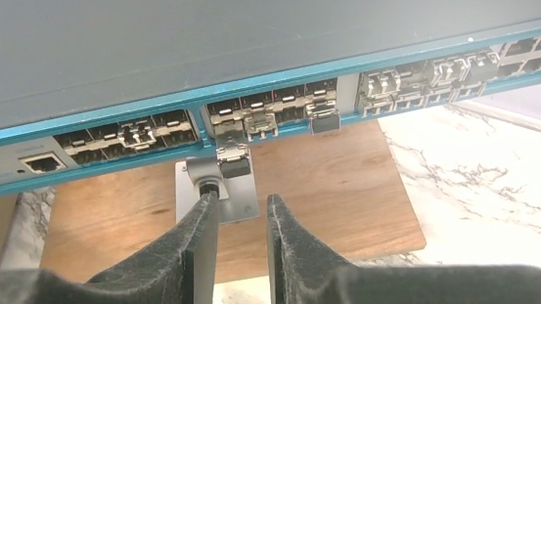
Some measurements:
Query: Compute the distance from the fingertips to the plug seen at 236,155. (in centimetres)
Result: 2.7 cm
